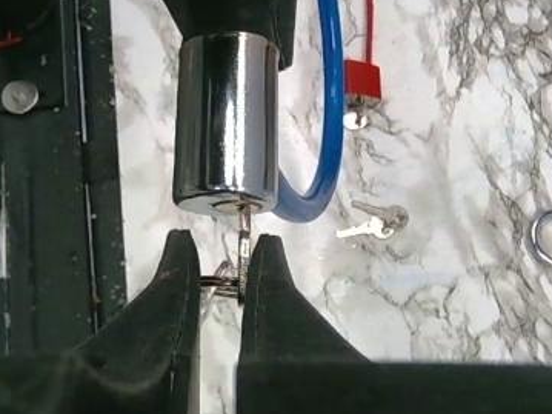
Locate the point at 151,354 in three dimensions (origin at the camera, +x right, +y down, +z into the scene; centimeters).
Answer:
(-1.6, 1.9, 7.8)

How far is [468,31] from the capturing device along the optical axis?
527mm

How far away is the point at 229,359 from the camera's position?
7.6 centimetres

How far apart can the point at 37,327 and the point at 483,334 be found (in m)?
0.329

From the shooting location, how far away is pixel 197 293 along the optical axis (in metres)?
0.105

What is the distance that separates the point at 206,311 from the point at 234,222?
375mm

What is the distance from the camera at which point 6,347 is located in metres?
0.436

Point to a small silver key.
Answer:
(245, 233)

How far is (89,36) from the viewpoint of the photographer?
1.687ft

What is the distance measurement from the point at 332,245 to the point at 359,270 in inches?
1.06

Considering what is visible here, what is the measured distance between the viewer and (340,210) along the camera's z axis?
47.7cm

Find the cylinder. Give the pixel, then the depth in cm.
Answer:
[226, 128], 13.5 cm

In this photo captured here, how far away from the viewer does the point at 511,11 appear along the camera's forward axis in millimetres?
535

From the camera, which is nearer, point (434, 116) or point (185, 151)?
point (185, 151)

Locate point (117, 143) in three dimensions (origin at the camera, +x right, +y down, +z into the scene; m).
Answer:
(-0.128, -0.051, 0.483)

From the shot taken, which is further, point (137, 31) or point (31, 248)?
point (137, 31)

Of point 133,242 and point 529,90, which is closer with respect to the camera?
point 133,242

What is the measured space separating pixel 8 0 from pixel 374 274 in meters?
0.361

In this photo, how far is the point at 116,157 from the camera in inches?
19.15
